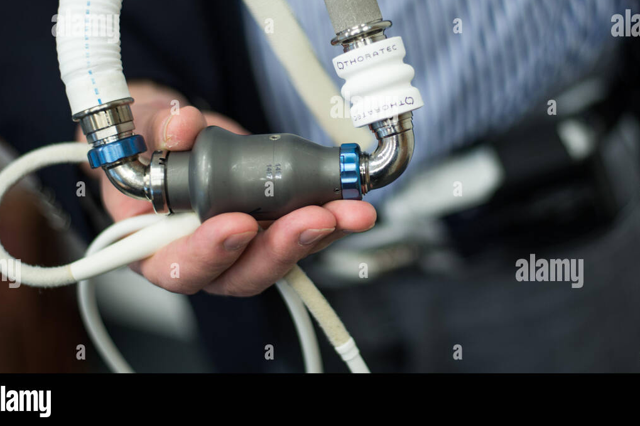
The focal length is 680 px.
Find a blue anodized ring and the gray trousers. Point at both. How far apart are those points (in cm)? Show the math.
Blue anodized ring: pixel (116, 151), depth ≈ 29.0 cm
Gray trousers: pixel (535, 309), depth ≈ 56.9 cm
Gap in the image plane ≈ 28.6 cm
Depth gap = 56.9 − 29.0 = 27.9 cm
Distance = √(gap in the image plane² + depth gap²) = √(28.6² + 27.9²) = 40.0 cm
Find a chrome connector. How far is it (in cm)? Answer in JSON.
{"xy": [124, 152], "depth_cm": 29.1}
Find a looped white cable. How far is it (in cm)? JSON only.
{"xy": [127, 253], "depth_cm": 31.4}
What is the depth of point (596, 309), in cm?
57.7
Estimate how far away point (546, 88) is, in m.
0.550
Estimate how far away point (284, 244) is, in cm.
30.4
